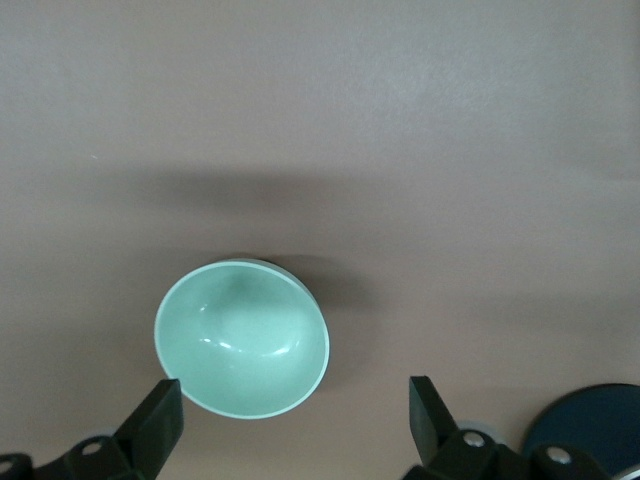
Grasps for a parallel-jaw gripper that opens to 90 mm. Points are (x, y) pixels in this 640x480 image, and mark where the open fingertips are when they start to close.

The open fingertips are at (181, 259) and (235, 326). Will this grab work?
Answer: Yes

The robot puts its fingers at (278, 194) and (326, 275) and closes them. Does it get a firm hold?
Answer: No

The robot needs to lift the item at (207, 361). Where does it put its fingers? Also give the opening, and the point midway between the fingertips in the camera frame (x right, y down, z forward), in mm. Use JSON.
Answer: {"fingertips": [[175, 267], [232, 337]], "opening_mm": 76, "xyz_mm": [-98, 51, 322]}

